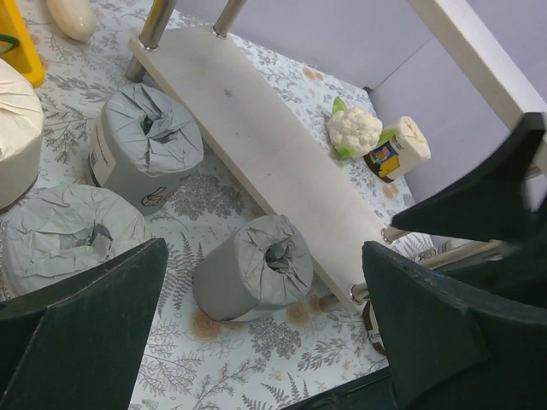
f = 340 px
Input: In which lateral direction, left or right, does the printed label seen at column 101, row 158 sit relative to the gripper?
Output: Looks like left.
Input: In which lateral direction, left or right, does the metal leg seen at column 158, row 23 sit relative to the gripper?
Output: Looks like left.
Input: In which lateral direction, left or right, does the yellow bin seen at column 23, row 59 sit relative to the gripper?
Output: Looks like left.
Input: What forward distance along the gripper's axis separates the fingertips from the metal leg seen at column 158, row 23? Measure in millimeters.
Output: Around 377 mm forward.
Input: How much does the wrist need to advance for the fingertips to be even with the yellow bin? Measure in millimeters.
Output: About 268 mm along the axis.
Input: How much reach is still needed along the approach axis to get level with the printed label seen at column 101, row 158? Measure in millimeters.
Output: 178 mm forward.
